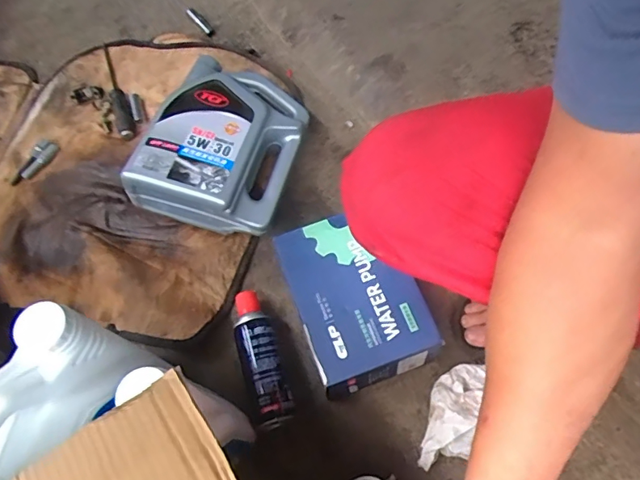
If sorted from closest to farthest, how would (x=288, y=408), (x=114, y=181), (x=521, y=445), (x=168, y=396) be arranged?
1. (x=521, y=445)
2. (x=168, y=396)
3. (x=288, y=408)
4. (x=114, y=181)

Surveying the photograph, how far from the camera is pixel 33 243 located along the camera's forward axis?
2.648ft

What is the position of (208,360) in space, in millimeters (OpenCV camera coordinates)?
(-161, 174, 690)

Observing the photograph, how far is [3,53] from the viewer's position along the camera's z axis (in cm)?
111.3

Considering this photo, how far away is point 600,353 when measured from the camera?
32.0 cm

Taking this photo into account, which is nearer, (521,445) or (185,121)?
(521,445)

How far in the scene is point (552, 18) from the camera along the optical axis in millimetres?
887

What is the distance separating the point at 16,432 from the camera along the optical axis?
1.484 feet

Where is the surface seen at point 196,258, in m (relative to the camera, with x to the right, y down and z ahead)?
(-0.198, 0.029, 0.769)

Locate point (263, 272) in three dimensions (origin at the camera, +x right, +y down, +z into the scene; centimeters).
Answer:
(-9.1, 5.3, 77.1)

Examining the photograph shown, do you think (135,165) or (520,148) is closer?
(520,148)

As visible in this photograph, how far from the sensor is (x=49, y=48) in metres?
1.095

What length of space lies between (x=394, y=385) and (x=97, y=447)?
16.24 inches

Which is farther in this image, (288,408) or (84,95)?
(84,95)

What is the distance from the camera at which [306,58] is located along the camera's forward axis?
0.933 meters

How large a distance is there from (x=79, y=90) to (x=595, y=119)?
0.971m

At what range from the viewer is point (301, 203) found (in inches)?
32.19

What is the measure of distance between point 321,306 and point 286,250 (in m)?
0.096

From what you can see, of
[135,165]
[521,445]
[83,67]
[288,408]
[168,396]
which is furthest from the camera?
[83,67]

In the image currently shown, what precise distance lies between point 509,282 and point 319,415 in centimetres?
42.5

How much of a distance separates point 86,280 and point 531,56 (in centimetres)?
84.0

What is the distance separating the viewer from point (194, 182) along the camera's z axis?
2.299 ft

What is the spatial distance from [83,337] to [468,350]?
49.7cm
